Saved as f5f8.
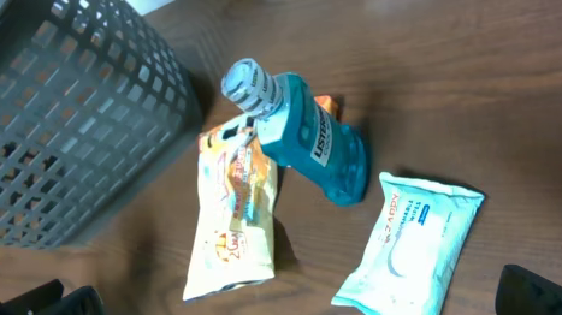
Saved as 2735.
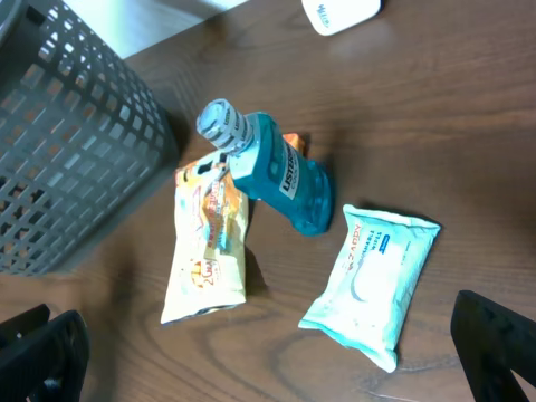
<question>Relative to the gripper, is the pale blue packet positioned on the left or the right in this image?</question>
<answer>right</answer>
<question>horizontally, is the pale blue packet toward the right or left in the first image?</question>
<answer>right</answer>
